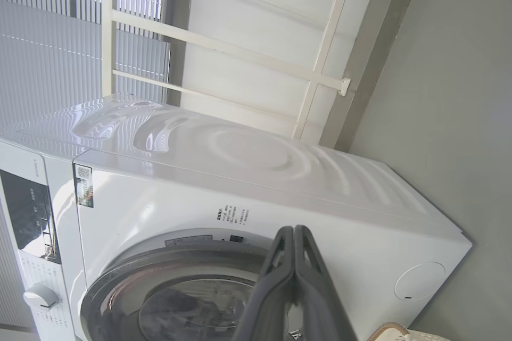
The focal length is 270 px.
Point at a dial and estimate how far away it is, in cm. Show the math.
Pixel: (40, 296)
Edges: (30, 287), (50, 307)
Span in pixels = √((50 − 30)² + (307 − 287)²) = 28 px
Actual span ≈ 4.8 cm
Depth = focal length × actual span ÷ span in pixels = 270 × 4.8 ÷ 28 = 46.3 cm
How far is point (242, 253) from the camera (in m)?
0.362
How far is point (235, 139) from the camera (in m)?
0.514
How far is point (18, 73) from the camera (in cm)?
102.7
